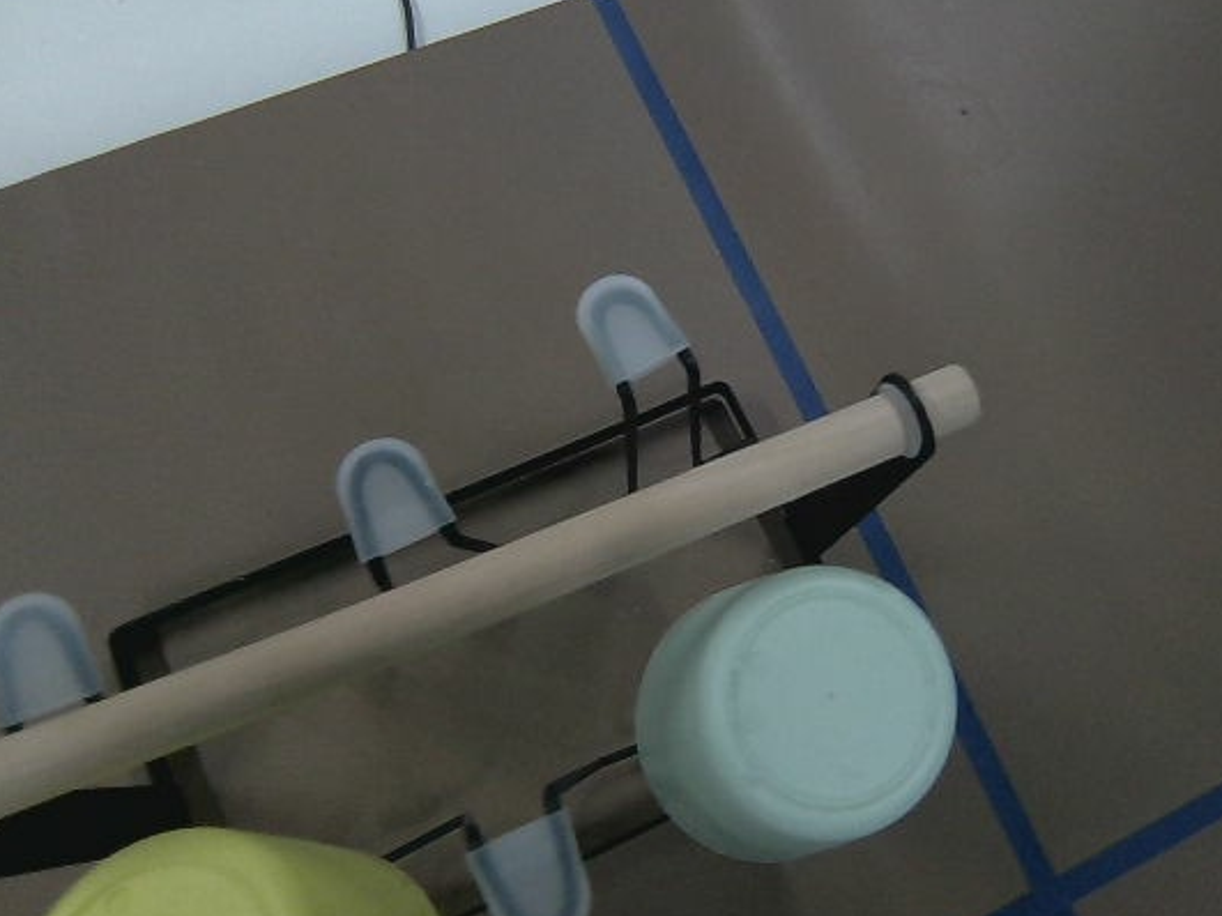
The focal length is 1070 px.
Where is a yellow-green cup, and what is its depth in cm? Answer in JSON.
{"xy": [208, 896], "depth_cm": 20.7}
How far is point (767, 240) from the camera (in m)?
0.44
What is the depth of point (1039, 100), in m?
0.47
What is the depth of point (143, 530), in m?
0.38
